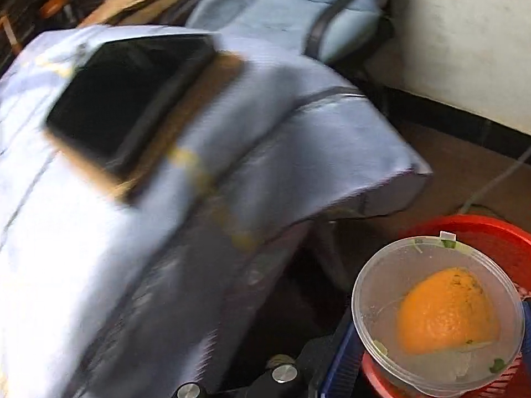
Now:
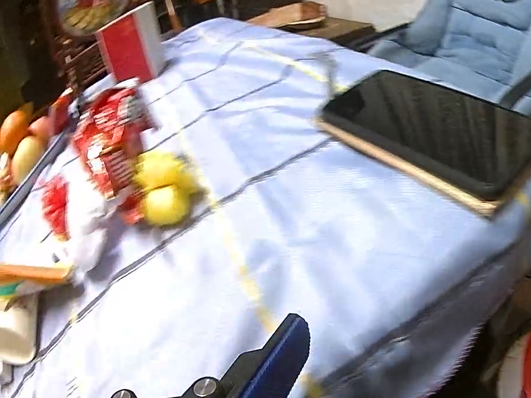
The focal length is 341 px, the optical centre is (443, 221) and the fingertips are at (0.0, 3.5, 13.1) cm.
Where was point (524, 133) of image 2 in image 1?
[186, 59]
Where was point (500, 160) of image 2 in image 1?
[144, 113]
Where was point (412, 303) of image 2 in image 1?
[72, 348]
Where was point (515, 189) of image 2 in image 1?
[162, 146]
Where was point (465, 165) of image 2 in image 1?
[112, 137]
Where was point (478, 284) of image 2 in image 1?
[146, 300]
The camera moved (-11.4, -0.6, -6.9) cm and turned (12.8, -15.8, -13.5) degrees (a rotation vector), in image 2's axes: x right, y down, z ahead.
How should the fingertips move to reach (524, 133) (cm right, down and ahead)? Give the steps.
Same point in image 1: (186, 59)
Lens distortion: too large to triangulate
Depth ≈ 21.1 cm
Right of the camera ≈ 5.2 cm
Down from the camera ≈ -5.7 cm
From the fingertips = (right, down, depth) - fingertips = (5.2, -5.7, 21.1) - (0.0, 3.5, 13.1) = (5.2, -9.2, 8.0) cm
Between the fingers? no
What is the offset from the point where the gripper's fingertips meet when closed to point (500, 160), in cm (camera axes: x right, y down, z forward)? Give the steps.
Same point in image 1: (144, 113)
Lens distortion: too large to triangulate
Depth ≈ 19.6 cm
Right of the camera = (x - centre x) · depth / focal length = (500 - 443) · 19.6 / 341 = 3.3 cm
Down from the camera = (y - centre y) · depth / focal length = (160 - 221) · 19.6 / 341 = -3.5 cm
From the fingertips = (right, down, depth) - fingertips = (3.3, -3.5, 19.6) - (0.0, 3.5, 13.1) = (3.3, -7.0, 6.5) cm
Between the fingers? no
